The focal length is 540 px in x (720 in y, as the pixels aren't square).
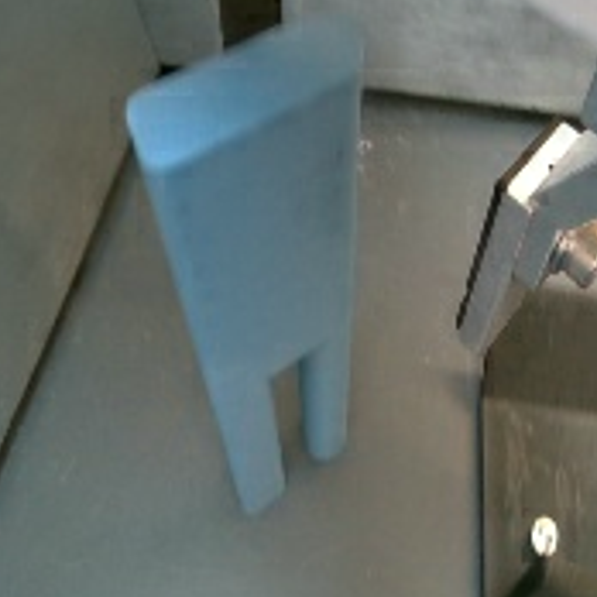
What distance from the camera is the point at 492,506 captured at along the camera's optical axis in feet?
0.71

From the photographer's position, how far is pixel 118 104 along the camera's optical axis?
0.33 m

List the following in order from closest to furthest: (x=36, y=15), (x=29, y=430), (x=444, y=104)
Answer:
1. (x=29, y=430)
2. (x=36, y=15)
3. (x=444, y=104)

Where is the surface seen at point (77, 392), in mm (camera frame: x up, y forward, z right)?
(-34, 258, -105)

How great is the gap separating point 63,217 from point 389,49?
0.20 m

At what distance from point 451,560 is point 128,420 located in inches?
5.87

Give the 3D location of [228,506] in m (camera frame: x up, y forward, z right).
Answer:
(-0.066, 0.230, -0.030)

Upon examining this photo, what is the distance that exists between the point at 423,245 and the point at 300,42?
18.0 centimetres

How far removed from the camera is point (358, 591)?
212 millimetres

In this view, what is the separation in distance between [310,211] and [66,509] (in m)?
0.17

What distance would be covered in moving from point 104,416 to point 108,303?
0.05 m

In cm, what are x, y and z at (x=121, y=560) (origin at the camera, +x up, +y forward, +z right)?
(-8.1, 22.2, -7.2)

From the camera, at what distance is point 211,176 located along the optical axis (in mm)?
112

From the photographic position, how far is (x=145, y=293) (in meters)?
0.28

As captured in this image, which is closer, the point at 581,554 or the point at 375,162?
the point at 581,554

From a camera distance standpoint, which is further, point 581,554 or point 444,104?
point 444,104

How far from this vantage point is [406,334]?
26.3 cm

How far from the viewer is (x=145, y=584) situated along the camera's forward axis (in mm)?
218

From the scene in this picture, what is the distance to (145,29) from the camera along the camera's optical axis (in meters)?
0.35

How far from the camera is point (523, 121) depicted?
325mm

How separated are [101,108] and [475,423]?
0.24 metres

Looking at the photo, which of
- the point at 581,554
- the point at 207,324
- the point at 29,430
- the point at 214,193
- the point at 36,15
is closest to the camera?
the point at 214,193

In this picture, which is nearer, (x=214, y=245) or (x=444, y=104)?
(x=214, y=245)
